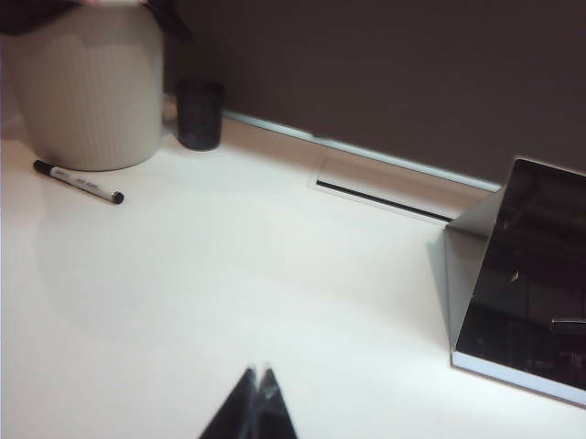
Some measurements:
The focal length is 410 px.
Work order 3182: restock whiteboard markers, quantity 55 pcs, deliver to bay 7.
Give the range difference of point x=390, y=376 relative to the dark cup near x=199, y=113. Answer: Roughly -246 millimetres.
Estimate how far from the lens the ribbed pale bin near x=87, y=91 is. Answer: Roughly 531 millimetres.
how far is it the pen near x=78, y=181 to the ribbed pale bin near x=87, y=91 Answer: Roughly 125 millimetres.
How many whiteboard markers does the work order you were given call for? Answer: The work order calls for 55 pcs of whiteboard markers.
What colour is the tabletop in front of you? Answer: White
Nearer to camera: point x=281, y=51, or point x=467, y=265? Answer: Point x=467, y=265.
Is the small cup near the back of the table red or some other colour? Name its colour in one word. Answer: Black
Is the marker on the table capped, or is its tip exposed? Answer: The marker looks capped.
